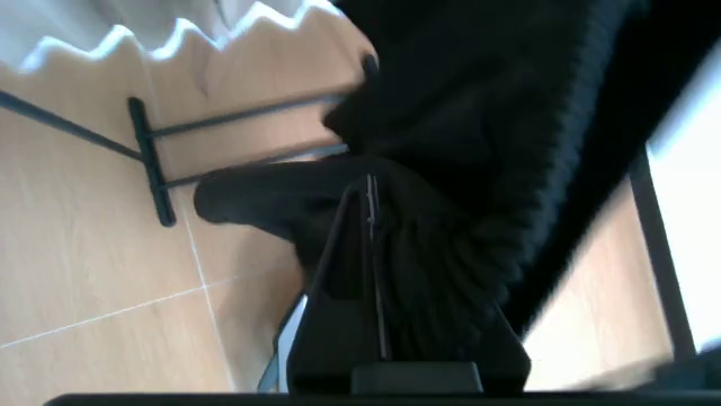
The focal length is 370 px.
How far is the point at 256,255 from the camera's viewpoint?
117.6 centimetres

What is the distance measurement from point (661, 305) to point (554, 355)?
518mm

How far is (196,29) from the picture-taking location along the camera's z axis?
3.908 feet

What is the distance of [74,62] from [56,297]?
27.33 inches

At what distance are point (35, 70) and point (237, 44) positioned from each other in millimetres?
585

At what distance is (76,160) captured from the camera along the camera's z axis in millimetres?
1099

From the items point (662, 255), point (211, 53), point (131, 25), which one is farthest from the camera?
point (662, 255)

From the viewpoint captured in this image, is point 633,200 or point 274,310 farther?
point 633,200

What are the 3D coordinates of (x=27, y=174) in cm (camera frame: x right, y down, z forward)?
(-95.3, -7.0, 107.2)

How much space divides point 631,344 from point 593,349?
0.174 metres

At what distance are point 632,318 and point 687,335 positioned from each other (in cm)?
19.8

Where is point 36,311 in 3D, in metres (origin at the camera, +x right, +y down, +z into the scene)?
(-0.900, 0.318, 1.038)

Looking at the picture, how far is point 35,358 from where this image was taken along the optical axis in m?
1.029

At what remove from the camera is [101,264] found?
1.081 m

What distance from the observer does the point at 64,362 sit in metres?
1.041

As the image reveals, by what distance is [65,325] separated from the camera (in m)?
1.048

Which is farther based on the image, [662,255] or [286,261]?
[662,255]

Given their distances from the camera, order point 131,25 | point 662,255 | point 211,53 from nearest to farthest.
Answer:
point 131,25
point 211,53
point 662,255

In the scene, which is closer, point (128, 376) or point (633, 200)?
point (128, 376)

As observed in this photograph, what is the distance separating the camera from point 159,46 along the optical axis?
1.159 m

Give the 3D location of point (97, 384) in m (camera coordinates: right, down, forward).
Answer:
(-0.741, 0.528, 1.051)

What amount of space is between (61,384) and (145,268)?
375 mm

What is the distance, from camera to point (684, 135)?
1295 mm
